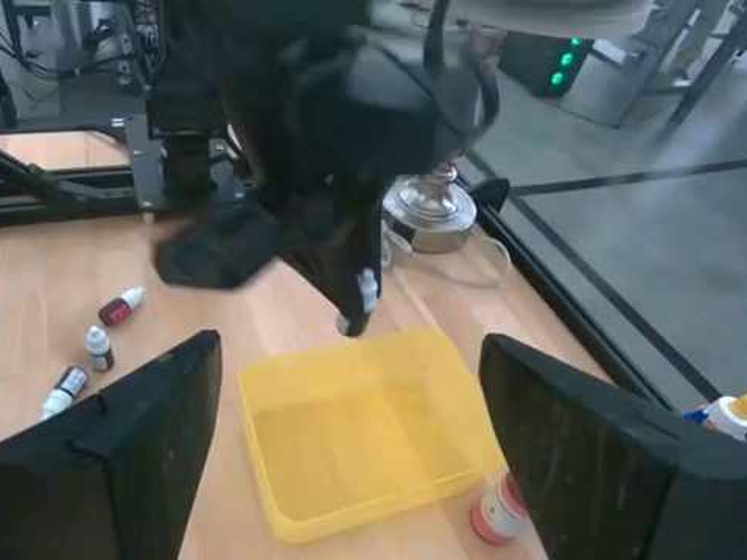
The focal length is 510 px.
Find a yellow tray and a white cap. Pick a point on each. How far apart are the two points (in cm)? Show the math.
Yellow tray: at (372, 442), depth ≈ 42.9 cm
White cap: at (98, 343), depth ≈ 41.8 cm
Gap in the image plane ≈ 24.5 cm
Depth gap = 42.9 - 41.8 = 1.1 cm
Distance = sqrt(gap in the image plane^2 + depth gap^2) = sqrt(24.5^2 + 1.1^2) = 24.5 cm
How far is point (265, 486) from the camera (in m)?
0.368
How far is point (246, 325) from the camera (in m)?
0.498
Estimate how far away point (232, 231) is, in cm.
20.9
